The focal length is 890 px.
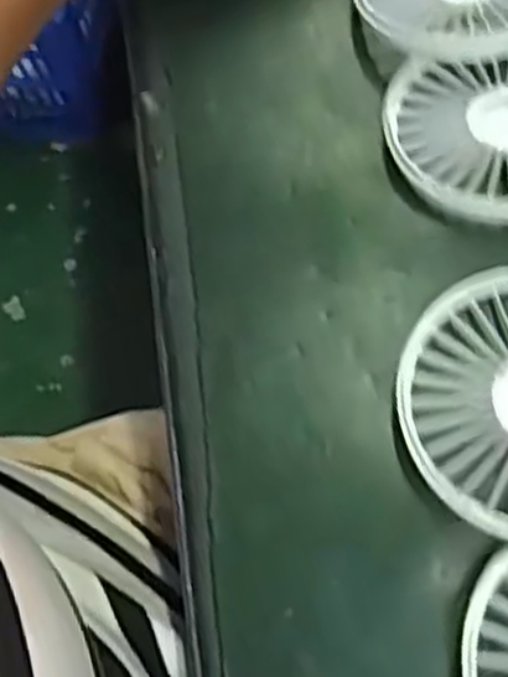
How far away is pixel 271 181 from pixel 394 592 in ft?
0.47

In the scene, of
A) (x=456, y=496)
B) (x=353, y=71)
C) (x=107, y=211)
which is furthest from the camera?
(x=107, y=211)

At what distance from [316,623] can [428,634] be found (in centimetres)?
3.4

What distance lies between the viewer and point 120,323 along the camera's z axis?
3.573ft

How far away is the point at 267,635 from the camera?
29.2cm

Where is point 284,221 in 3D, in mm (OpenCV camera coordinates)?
(11, -43, 320)

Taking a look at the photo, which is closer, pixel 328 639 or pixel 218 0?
pixel 328 639

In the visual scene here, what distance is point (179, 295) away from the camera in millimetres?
324

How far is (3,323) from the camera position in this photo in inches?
43.62

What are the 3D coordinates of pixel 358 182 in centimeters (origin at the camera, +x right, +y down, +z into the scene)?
(3.9, -5.8, 32.5)

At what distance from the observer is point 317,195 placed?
321 mm

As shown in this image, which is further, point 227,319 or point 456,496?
point 227,319

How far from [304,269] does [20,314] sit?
85.0 cm

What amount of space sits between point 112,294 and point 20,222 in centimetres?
16.4

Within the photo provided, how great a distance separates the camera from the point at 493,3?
33.0cm

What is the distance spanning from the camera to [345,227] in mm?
319

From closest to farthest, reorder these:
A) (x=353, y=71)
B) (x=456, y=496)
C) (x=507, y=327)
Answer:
(x=456, y=496)
(x=507, y=327)
(x=353, y=71)

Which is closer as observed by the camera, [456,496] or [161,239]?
[456,496]

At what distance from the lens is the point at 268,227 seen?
32.0 cm

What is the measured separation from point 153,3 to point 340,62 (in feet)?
0.31

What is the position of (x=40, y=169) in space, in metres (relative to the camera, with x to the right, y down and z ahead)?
(-0.280, -0.224, 1.163)

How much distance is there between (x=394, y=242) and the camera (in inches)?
12.56

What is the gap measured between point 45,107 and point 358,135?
884mm
